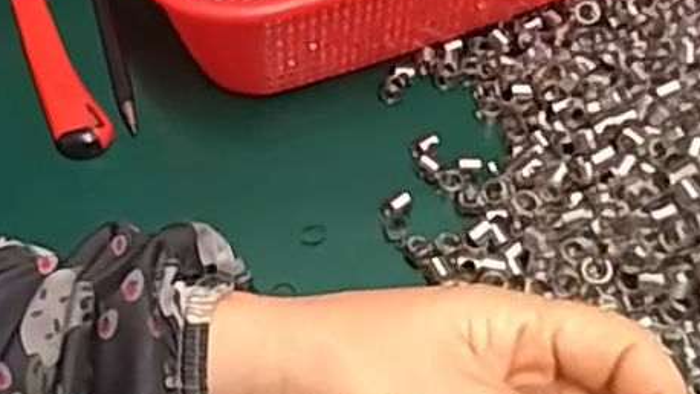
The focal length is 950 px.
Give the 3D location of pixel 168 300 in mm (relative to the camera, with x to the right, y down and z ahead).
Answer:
(-54, 31, 281)

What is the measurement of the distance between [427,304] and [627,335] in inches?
2.04

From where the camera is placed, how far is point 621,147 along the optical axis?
15.29 inches

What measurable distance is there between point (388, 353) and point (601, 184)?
0.150 m

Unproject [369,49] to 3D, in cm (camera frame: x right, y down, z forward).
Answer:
(0.7, -6.6, 43.1)

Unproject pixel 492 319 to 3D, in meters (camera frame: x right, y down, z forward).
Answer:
(0.038, 0.034, 0.278)

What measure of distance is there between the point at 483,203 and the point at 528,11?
111 millimetres

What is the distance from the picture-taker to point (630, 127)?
39.1 cm

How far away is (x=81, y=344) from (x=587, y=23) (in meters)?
0.271

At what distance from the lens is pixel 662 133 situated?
15.28 inches

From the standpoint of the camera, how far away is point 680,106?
394 millimetres

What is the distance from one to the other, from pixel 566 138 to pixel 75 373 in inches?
8.84

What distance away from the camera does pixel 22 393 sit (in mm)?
279

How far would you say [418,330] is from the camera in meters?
0.273

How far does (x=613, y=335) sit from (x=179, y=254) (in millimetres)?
122

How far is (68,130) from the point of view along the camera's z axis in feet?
1.344

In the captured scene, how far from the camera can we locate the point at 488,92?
17.07 inches

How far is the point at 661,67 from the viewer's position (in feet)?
1.337
